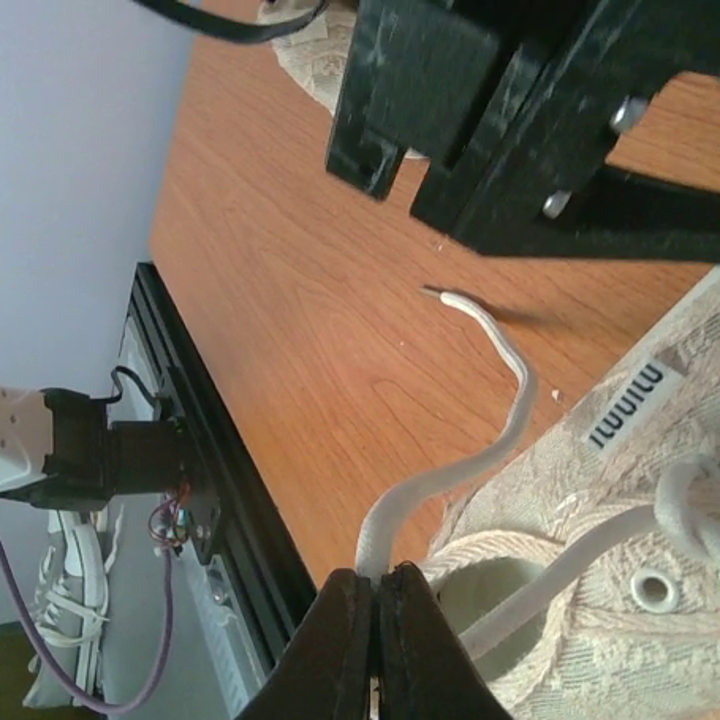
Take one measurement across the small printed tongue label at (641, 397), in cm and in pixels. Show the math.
True span ≈ 2.4 cm
Edges: (593, 449), (669, 367)
Span in pixels = sqrt((669 - 593)^2 + (449 - 367)^2) = 112 px
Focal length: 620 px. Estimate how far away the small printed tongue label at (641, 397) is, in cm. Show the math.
Distance from the camera = focal length * true span / span in pixels = 620 * 2.4 / 112 = 13.3 cm
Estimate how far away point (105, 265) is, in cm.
73.0
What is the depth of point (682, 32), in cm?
7.3
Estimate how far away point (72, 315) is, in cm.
74.9
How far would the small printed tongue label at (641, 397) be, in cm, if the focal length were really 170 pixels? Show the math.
Distance from the camera = focal length * true span / span in pixels = 170 * 2.4 / 112 = 3.6 cm
